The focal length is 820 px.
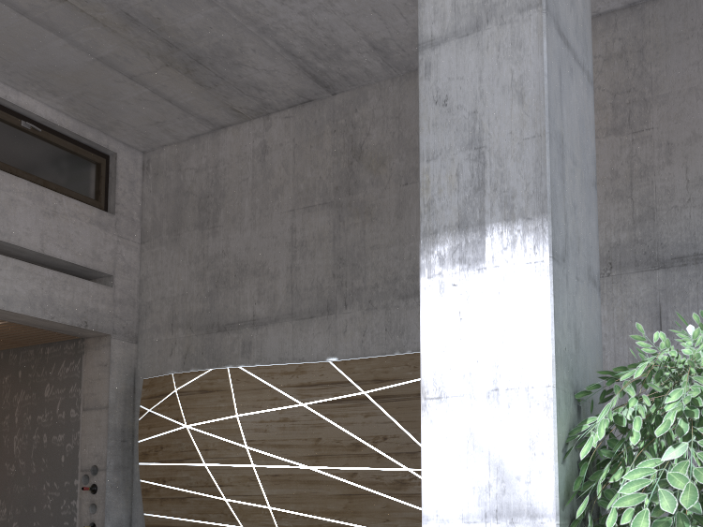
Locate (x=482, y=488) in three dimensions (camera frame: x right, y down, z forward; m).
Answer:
(0.36, 0.61, 2.19)

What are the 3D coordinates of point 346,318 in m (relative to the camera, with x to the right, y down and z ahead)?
(-0.04, 0.45, 6.70)

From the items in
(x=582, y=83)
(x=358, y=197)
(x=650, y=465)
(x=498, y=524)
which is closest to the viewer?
(x=650, y=465)

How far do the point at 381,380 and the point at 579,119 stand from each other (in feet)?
12.9

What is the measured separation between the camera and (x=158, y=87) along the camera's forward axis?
23.8 ft

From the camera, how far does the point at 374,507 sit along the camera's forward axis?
238 inches

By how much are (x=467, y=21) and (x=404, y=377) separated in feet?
13.0

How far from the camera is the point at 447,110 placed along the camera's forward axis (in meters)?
2.57

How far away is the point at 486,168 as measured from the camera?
245cm

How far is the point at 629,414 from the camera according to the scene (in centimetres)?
217

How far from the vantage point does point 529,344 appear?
2236 millimetres

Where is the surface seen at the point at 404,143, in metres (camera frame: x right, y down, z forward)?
(0.43, -0.93, 6.83)

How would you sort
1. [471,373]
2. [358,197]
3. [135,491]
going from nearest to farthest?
[471,373] < [358,197] < [135,491]

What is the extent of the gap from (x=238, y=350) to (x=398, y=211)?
187 centimetres

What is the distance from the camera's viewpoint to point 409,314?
6.40m

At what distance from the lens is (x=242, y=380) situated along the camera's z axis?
6810 mm

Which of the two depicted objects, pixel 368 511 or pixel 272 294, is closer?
pixel 368 511

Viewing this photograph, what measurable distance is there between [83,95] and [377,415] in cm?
370

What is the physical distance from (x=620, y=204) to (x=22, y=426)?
5890mm

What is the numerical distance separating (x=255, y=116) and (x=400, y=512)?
3795 millimetres

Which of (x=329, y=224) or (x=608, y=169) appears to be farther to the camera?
(x=329, y=224)

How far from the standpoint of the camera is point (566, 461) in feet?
7.13

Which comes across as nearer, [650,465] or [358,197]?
[650,465]
